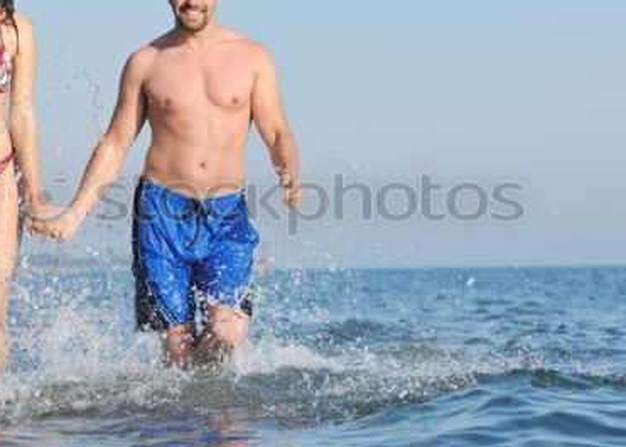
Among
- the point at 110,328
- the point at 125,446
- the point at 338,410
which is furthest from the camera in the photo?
the point at 110,328

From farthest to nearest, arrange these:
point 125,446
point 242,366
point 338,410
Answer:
point 242,366
point 338,410
point 125,446

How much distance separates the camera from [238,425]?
580cm

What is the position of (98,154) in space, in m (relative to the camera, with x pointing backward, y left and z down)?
(-6.83, 1.23, -0.40)

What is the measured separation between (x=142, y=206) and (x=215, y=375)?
108cm

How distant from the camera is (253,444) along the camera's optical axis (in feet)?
17.3

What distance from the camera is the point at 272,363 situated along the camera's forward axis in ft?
26.6

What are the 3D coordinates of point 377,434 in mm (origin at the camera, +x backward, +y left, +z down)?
(-5609, -298, 983)

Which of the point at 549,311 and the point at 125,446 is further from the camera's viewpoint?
the point at 549,311

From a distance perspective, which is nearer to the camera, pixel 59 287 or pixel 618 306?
pixel 59 287

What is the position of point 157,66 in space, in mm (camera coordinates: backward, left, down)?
(-6920, 904, -913)

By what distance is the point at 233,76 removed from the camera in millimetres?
6897

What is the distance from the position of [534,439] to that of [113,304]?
5085 mm

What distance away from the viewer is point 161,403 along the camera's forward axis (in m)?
6.40

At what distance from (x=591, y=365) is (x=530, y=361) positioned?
1.57 feet

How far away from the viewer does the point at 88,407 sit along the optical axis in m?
6.37

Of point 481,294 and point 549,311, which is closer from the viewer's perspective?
point 549,311

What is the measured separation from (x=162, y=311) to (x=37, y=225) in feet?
3.08

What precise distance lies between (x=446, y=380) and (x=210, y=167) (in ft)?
6.43

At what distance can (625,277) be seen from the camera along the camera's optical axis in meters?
48.3

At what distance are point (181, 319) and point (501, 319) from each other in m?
9.15

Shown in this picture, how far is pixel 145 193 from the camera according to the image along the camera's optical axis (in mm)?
6972

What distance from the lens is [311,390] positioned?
7060 mm
